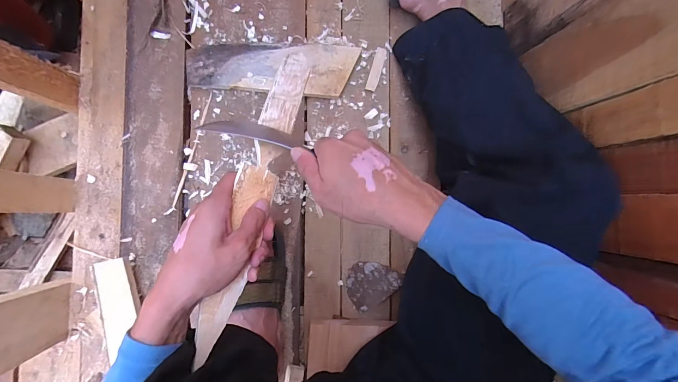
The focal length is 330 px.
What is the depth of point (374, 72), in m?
0.583
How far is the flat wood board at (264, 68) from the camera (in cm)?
55.8
